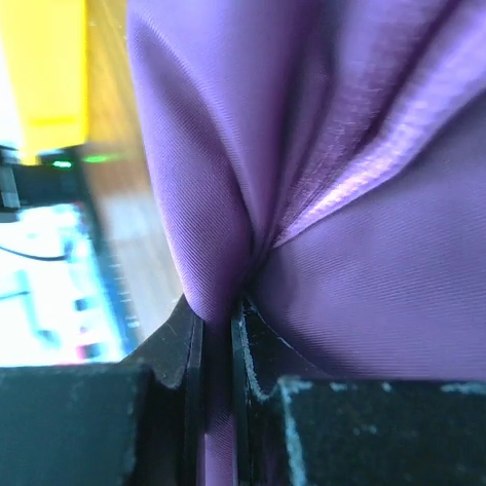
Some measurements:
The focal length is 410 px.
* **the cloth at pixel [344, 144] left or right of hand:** right
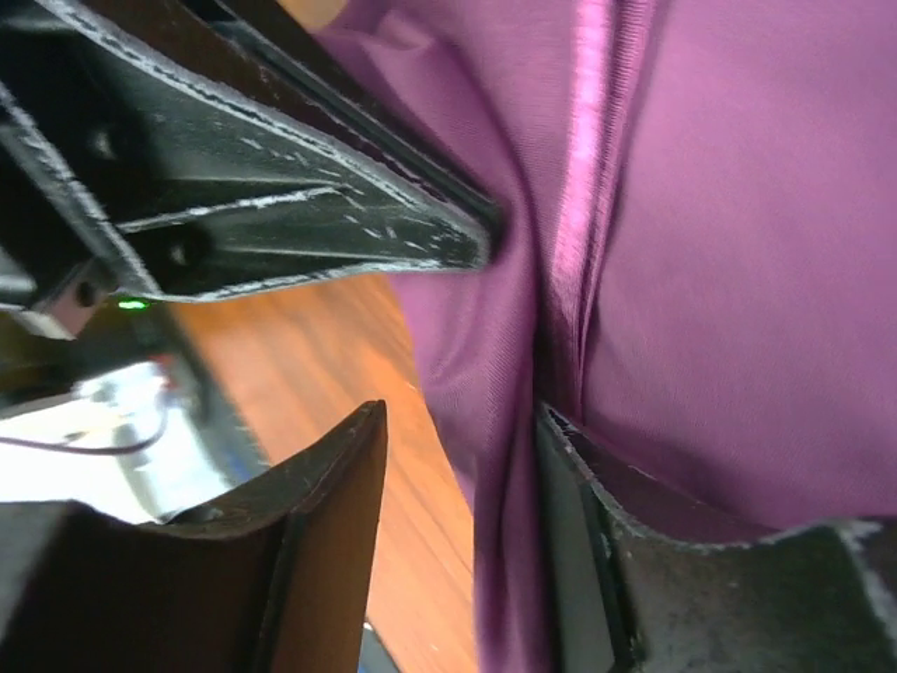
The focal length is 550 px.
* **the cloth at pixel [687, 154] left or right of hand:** right
